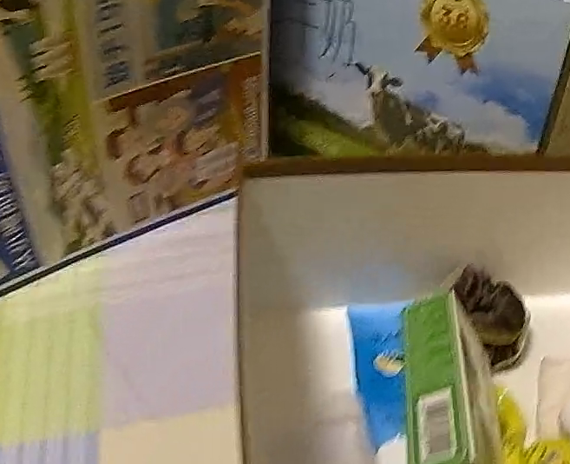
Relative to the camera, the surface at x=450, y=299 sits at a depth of 13 in.
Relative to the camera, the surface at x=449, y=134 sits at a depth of 16 in.
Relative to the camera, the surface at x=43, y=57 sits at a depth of 14 in.
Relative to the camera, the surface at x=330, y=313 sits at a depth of 16 in.
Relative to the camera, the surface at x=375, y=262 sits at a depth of 15 in.
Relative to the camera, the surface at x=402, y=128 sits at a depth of 17 in.
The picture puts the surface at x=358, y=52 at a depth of 17 in.
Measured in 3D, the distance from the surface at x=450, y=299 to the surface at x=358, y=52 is 8 in.
